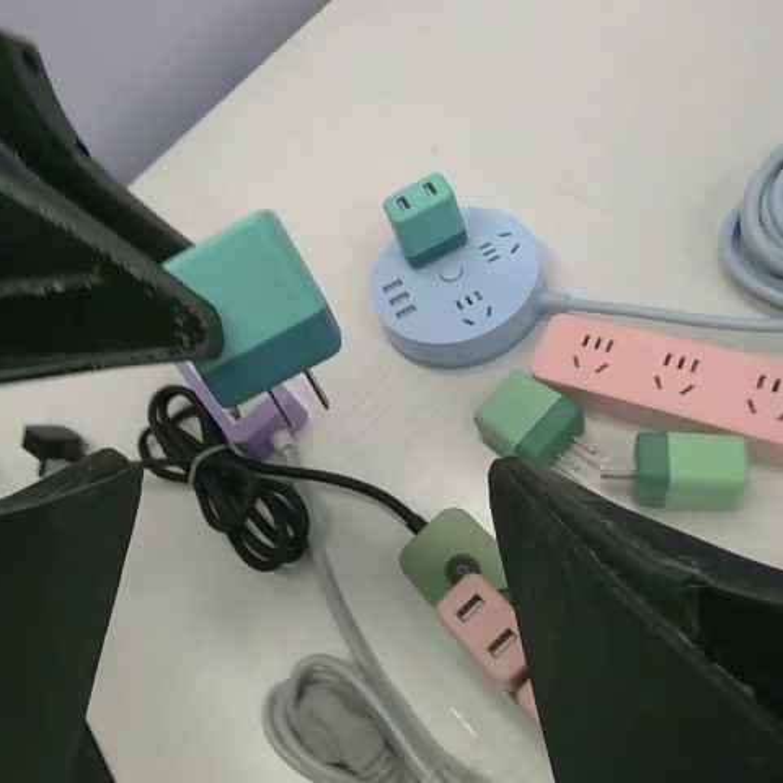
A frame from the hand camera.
If the photo were cut vertically halfway between the teal plug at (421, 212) and the purple power strip, would the purple power strip be on the left or right piece?
Answer: Left.
If you nudge a selection box from the purple power strip to the teal plug on this image using arrow keys, do you press right or left?
Answer: Right.
Reading the picture downward from its upper edge, which comes last, the teal plug or the purple power strip?
Answer: The purple power strip.
